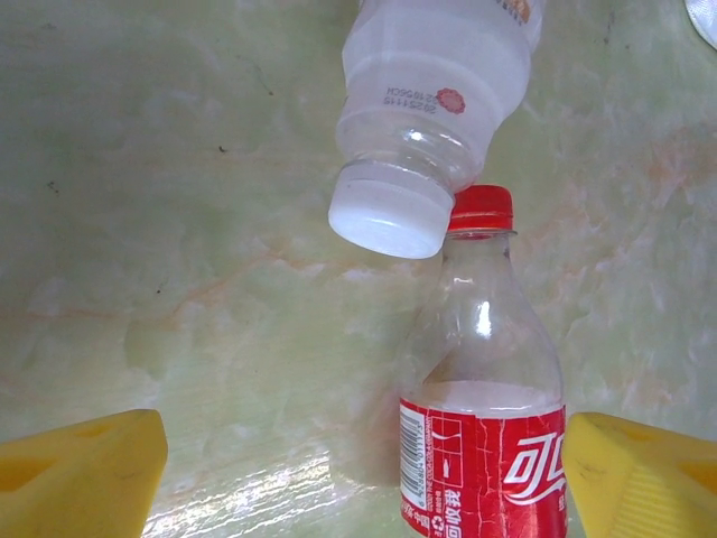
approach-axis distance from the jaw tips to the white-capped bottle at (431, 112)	2.7 in
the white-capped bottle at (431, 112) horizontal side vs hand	right
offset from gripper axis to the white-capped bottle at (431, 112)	0.8 in right, then 1.9 in up
